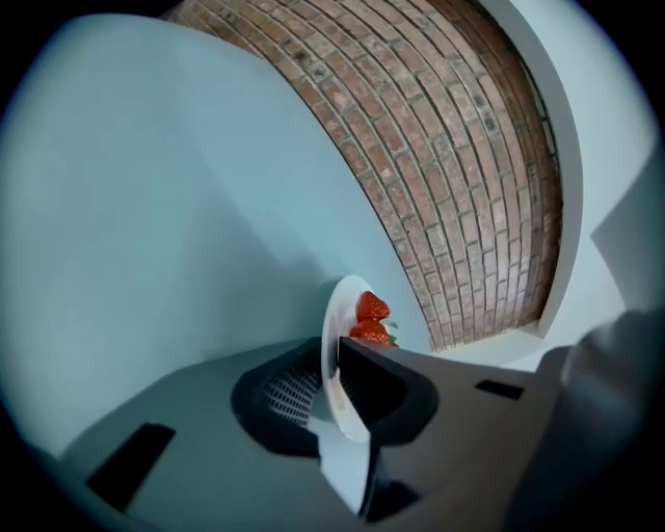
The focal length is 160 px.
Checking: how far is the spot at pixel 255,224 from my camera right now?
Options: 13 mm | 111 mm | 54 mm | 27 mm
111 mm

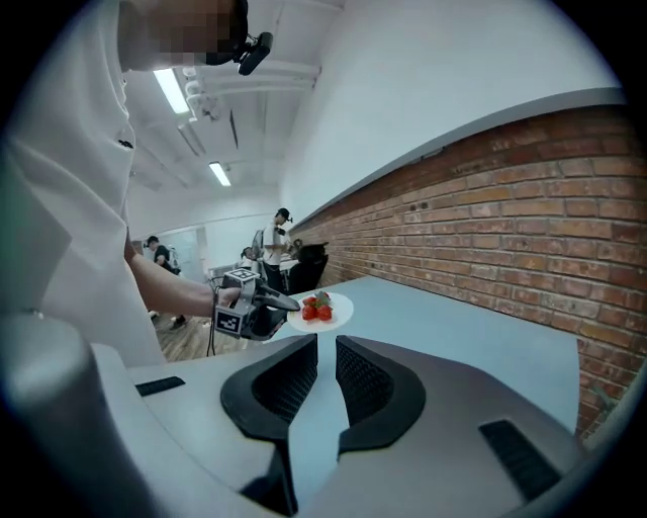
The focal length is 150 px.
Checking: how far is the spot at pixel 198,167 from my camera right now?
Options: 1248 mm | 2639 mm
2639 mm

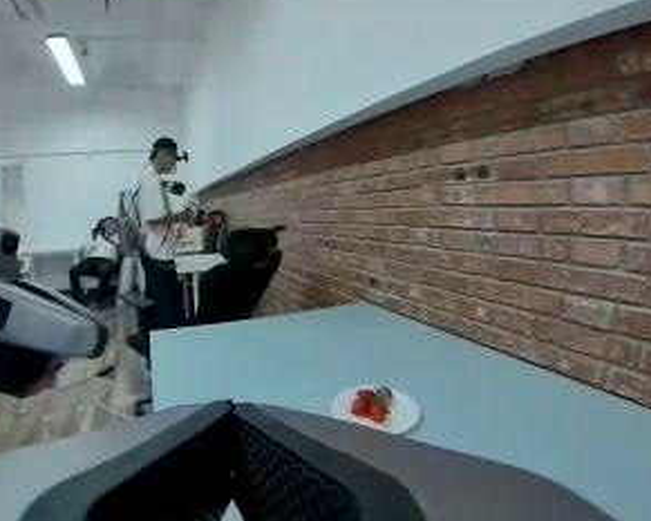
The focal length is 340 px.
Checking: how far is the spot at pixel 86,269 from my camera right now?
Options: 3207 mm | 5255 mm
3207 mm

